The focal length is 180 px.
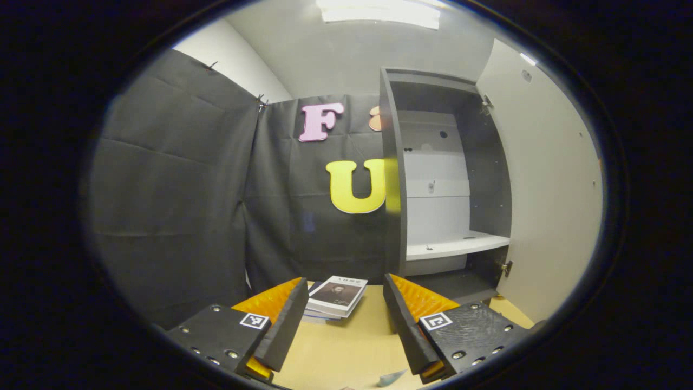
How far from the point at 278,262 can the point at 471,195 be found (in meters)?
1.149

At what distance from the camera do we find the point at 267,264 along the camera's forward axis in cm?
95.1

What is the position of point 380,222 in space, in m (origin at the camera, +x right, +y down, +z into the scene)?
(0.193, 0.159, 0.923)

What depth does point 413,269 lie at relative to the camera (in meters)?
0.649

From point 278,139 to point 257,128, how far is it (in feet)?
0.801

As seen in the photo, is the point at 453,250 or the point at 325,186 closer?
the point at 453,250

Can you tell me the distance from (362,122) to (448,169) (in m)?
0.666

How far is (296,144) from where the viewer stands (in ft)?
3.471

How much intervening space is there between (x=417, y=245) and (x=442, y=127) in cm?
65.8

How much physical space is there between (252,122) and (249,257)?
3.599 ft

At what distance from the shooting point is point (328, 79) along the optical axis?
212.4 centimetres

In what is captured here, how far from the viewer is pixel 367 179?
38.32 inches

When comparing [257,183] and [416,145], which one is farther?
[257,183]

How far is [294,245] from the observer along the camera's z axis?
0.963 m

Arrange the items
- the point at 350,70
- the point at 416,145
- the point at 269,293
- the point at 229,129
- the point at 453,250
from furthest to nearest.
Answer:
1. the point at 350,70
2. the point at 229,129
3. the point at 416,145
4. the point at 453,250
5. the point at 269,293

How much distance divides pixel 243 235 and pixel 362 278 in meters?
0.783

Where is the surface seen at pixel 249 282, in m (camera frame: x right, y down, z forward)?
(-0.661, 0.675, 0.929)

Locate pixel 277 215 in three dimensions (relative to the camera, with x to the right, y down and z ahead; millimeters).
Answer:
(-409, 127, 984)

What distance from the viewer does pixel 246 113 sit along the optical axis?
3.256 ft

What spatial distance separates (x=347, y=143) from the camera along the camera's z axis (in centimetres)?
103.3

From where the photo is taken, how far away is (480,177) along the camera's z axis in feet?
1.837

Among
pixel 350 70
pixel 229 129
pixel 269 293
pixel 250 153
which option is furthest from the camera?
pixel 350 70

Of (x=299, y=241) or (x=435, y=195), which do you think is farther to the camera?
(x=299, y=241)
